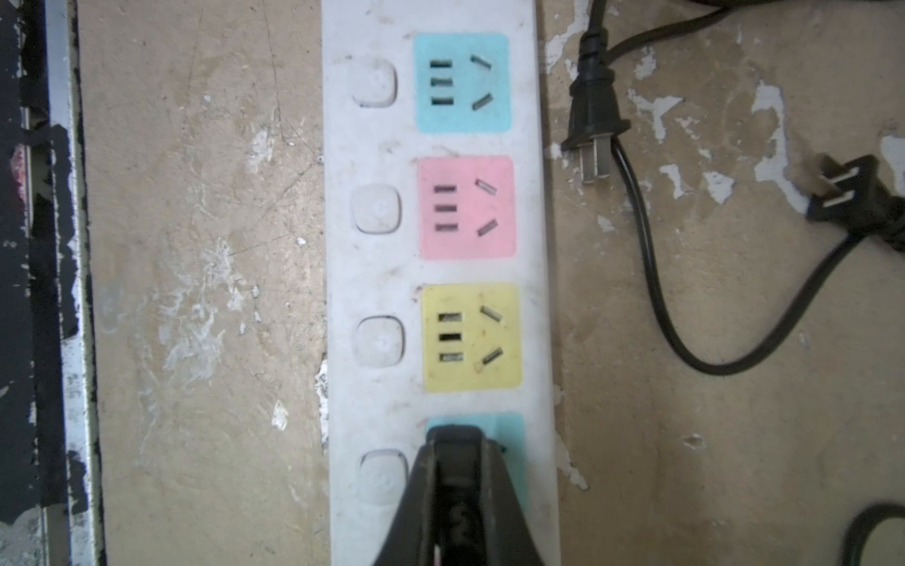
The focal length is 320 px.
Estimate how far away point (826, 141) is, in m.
0.155
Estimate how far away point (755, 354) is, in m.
0.145
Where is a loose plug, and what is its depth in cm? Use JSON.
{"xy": [593, 123], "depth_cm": 12.1}
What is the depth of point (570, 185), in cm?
14.6
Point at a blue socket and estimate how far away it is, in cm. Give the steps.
Location: (461, 84)
Edge pixels: (461, 33), (463, 132)
Apparent size = √((463 − 461)² + (132 − 33)²) = 99 px
Physical size ≈ 3.7 cm
Depth = focal length × physical size / apparent size = 320 × 3.7 / 99 = 12.0 cm
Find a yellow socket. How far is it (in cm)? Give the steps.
Location: (471, 338)
Edge pixels: (422, 339), (520, 334)
Apparent size = √((520 − 422)² + (339 − 334)²) = 98 px
Physical size ≈ 3.4 cm
Depth = focal length × physical size / apparent size = 320 × 3.4 / 98 = 11.1 cm
